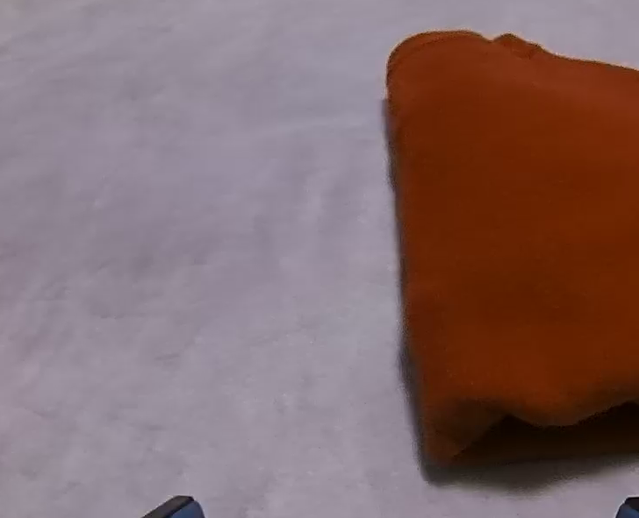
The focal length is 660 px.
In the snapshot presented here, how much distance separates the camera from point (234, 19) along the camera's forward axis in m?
0.494

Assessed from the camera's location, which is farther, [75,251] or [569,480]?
[75,251]

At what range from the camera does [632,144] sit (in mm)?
285

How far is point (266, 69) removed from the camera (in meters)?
0.442

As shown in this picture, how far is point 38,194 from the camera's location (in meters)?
0.384

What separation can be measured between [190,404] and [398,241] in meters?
0.128

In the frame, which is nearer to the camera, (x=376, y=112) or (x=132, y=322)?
(x=132, y=322)

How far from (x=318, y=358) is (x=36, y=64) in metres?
0.378

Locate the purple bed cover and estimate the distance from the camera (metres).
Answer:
(98,258), 0.342 metres

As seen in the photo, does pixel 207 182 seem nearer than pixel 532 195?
No

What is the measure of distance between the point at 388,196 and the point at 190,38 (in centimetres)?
23.8

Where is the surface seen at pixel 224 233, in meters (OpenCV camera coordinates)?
(-0.050, -0.014, 0.342)

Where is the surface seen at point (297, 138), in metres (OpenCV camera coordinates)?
(-0.014, -0.072, 0.387)

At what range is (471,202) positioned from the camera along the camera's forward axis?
0.271m

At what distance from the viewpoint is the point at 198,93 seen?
0.431m

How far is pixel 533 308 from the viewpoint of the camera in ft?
0.759

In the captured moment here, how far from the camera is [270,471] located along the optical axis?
0.251m

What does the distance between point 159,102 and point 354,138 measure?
14.2 centimetres
